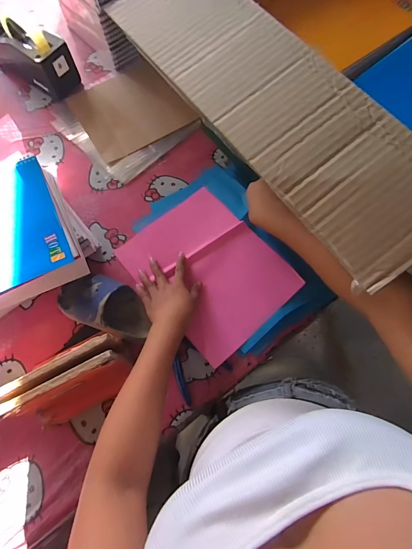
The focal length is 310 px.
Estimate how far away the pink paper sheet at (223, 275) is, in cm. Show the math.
Endpoints: (157, 219), (257, 329)
Actual size ≈ 26.2 cm
Size in the image = √((257 - 157)² + (329 - 219)²) = 149 px
Depth = focal length · actual size / size in the image = 310 · 26.2 / 149 = 54.5 cm
